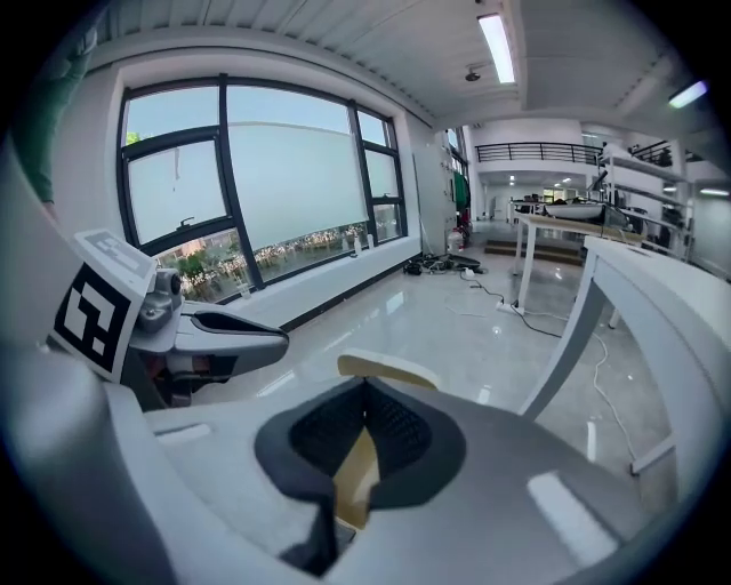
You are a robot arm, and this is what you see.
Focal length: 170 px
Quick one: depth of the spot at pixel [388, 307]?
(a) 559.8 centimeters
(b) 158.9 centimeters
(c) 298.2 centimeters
(b) 158.9 centimeters
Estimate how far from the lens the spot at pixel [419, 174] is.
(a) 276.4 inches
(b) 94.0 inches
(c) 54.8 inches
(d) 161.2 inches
(b) 94.0 inches
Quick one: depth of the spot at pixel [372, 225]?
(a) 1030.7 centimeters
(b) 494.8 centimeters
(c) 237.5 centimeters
(c) 237.5 centimeters
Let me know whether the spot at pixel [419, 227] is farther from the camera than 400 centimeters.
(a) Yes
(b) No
(b) No
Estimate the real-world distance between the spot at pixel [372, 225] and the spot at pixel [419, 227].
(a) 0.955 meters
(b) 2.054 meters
(a) 0.955 meters
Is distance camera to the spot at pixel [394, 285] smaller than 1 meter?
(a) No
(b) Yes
(a) No
